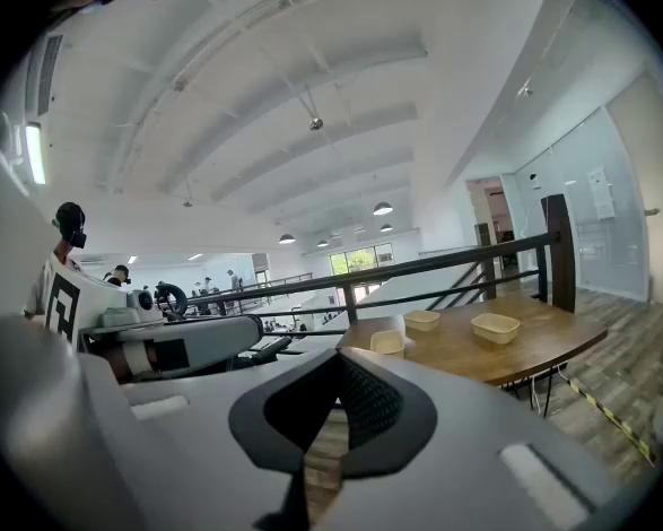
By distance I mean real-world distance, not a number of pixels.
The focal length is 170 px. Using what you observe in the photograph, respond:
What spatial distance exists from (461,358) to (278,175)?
452.4 cm

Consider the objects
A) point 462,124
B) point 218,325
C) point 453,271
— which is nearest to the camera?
point 218,325

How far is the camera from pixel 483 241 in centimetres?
181.0

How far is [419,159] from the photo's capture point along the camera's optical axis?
3.219 m

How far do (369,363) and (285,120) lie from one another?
11.354 feet

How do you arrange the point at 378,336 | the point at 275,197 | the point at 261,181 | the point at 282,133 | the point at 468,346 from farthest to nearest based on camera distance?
the point at 275,197 → the point at 261,181 → the point at 282,133 → the point at 378,336 → the point at 468,346

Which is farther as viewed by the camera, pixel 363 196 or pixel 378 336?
pixel 363 196

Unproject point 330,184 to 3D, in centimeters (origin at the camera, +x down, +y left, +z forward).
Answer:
(-220.6, 4.6, 439.1)

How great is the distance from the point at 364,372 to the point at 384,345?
2.094 feet

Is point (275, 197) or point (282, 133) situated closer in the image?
point (282, 133)

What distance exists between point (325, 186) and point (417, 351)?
4.716 meters

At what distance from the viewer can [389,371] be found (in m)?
0.074

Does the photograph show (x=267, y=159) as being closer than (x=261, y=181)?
Yes

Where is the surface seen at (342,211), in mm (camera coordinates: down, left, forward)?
(-1788, -365, 5498)

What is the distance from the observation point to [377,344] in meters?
0.641

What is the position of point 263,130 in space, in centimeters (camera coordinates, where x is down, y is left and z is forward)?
(-236.0, 121.8, 243.1)

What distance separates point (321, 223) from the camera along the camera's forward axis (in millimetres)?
5664

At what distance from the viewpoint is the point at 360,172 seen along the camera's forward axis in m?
4.071

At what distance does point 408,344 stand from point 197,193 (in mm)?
4917

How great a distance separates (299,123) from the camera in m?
2.477

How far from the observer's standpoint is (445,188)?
105.21 inches

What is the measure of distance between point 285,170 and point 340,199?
2.097 meters

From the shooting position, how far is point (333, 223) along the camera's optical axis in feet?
18.384
